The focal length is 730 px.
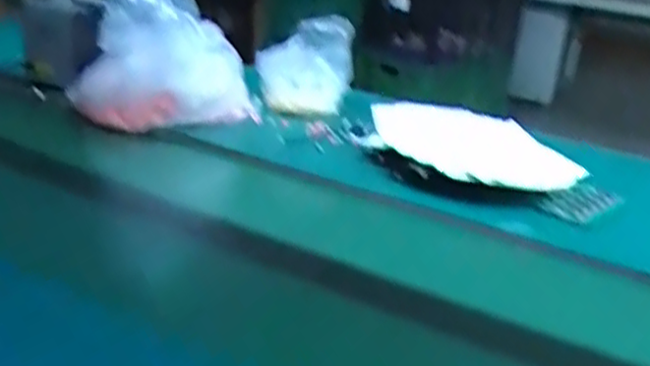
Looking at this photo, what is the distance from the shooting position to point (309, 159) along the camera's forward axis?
3.765 ft

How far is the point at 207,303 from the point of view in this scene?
973mm

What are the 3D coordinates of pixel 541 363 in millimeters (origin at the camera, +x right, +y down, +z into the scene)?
(232, 193, 778)

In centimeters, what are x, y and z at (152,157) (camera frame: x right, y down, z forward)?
(-26.4, -3.8, 112.1)

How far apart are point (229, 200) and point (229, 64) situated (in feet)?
0.757

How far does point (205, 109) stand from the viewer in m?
1.225

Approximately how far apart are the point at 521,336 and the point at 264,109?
66.3cm

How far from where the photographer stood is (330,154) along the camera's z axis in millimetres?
1175

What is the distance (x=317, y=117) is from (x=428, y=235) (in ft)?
1.049

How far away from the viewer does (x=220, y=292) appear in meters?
0.964

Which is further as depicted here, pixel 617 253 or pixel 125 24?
pixel 125 24

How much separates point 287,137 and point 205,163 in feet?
0.456

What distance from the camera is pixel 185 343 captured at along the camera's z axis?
0.985m

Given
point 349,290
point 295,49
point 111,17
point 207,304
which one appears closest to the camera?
point 349,290

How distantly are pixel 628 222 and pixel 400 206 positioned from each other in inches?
12.76

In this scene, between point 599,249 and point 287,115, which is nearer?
point 599,249

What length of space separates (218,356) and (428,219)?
0.367 m

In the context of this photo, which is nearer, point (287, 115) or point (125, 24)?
point (125, 24)

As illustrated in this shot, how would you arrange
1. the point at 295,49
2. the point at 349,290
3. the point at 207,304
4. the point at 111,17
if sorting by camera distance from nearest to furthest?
the point at 349,290 < the point at 207,304 < the point at 111,17 < the point at 295,49

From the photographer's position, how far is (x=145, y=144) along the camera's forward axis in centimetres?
110.9

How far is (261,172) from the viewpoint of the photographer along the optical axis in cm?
122.1

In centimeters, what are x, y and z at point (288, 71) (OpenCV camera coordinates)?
(-6.4, -19.7, 128.4)

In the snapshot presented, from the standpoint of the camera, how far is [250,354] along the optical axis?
1000 millimetres
